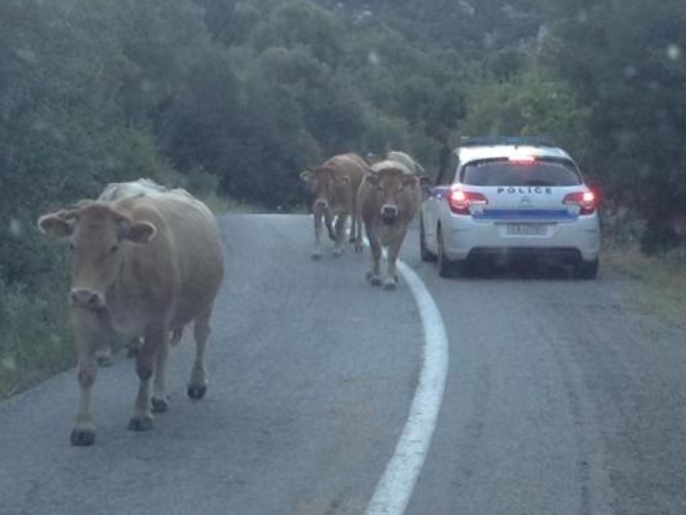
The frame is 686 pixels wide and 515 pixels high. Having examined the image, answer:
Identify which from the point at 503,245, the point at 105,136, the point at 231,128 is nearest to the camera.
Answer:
the point at 503,245

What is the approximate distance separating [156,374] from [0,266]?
572 centimetres

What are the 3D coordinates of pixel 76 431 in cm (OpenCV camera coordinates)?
(-170, 111, 1077)

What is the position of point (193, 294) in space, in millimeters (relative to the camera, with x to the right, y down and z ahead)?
(-1091, 274, 12341)

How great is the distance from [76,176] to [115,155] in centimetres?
840

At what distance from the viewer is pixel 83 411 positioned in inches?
430

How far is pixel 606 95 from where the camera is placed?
1057 inches

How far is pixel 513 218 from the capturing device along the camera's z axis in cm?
2180

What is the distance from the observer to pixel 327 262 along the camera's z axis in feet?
79.3

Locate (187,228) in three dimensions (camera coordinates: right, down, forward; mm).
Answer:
(-1150, -214, 12583)

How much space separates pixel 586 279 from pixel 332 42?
50.5m

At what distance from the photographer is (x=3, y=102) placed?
17.5 metres

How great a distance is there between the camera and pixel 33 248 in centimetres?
1850

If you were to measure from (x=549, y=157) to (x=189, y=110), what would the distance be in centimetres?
3157

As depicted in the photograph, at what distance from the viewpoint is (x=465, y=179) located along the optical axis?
22.3 meters

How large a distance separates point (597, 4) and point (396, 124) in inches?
1608

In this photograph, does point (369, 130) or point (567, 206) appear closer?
point (567, 206)

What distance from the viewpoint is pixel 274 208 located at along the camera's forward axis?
57.7 metres

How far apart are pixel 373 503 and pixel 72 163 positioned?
12.0m

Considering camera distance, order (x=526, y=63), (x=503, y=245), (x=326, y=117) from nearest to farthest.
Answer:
(x=503, y=245)
(x=526, y=63)
(x=326, y=117)

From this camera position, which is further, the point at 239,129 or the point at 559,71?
the point at 239,129

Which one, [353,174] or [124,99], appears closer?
[353,174]

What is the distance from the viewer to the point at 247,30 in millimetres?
65918
